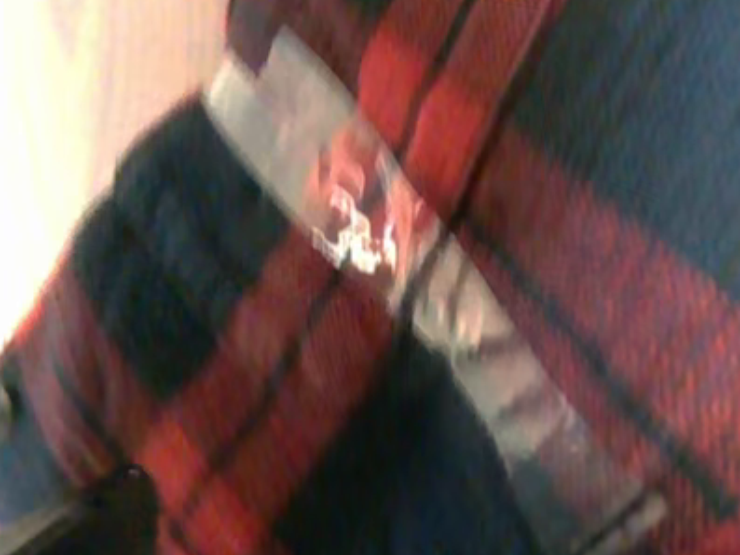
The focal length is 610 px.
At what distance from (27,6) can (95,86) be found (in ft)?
0.216

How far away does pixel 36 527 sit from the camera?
7.8 cm

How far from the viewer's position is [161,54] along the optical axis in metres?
0.275

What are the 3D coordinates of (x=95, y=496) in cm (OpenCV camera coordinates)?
(-3.8, 3.1, 8.8)

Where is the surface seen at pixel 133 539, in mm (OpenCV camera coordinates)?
(-36, 41, 97)

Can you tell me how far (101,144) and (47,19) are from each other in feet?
0.233

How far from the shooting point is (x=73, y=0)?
0.302 meters

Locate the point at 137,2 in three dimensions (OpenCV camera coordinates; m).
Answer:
(-0.103, -0.122, 0.278)

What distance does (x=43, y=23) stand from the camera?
0.317m

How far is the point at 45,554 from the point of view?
77 millimetres

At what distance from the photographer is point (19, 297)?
1.197ft

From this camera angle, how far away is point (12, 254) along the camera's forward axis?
36.3 centimetres

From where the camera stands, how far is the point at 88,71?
30.3 cm

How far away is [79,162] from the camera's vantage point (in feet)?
1.042
